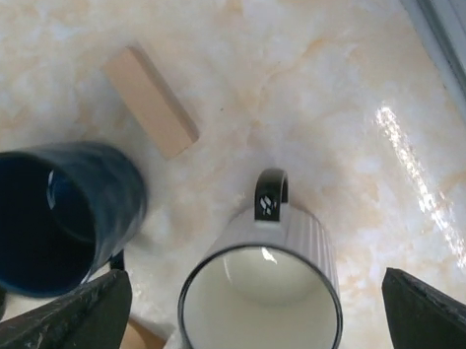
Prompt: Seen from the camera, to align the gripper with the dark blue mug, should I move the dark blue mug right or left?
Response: right

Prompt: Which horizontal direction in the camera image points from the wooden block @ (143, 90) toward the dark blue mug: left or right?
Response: left

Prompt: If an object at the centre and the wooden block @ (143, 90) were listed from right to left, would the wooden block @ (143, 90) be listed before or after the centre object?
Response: after

